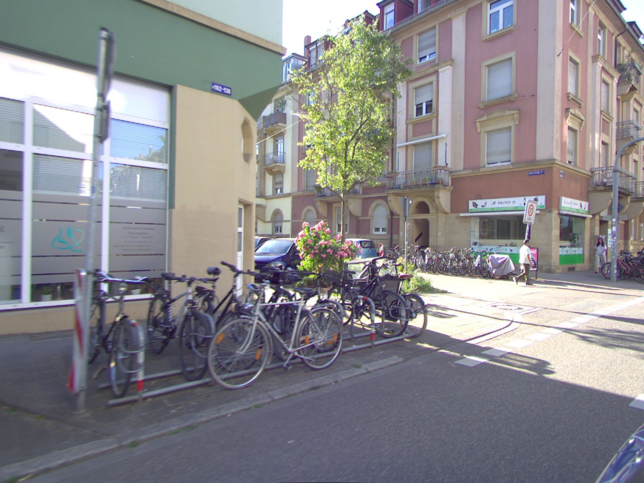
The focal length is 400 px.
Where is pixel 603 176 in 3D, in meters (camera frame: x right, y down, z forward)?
(15.31, -3.40, 21.60)

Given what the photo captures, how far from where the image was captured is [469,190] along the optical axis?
21298 mm

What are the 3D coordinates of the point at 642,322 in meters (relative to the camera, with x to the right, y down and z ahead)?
(5.98, 1.45, 7.45)

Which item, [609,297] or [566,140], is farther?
[566,140]

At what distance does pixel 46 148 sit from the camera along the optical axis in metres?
5.98

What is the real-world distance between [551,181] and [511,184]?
1.78m

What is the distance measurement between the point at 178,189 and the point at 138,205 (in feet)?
2.29

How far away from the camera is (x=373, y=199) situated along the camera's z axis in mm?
26631

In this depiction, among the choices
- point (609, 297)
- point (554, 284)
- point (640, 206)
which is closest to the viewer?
point (609, 297)

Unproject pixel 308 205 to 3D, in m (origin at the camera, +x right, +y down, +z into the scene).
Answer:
(-1.06, -2.78, 32.00)

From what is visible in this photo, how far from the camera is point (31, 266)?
5.88 m

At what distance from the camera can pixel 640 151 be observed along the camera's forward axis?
2680cm

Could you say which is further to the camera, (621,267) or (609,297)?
(621,267)

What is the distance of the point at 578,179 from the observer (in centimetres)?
1988

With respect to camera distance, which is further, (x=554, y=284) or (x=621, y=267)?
(x=621, y=267)

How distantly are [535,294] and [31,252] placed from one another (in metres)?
11.4

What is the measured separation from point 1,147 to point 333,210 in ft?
79.8

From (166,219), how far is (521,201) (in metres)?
17.3

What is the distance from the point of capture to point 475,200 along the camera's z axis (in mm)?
20921

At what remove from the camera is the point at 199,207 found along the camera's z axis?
23.8ft

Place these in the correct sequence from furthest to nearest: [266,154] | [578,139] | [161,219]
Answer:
1. [266,154]
2. [578,139]
3. [161,219]

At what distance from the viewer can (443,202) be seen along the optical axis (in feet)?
70.9

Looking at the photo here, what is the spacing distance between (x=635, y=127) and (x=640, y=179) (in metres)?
3.32
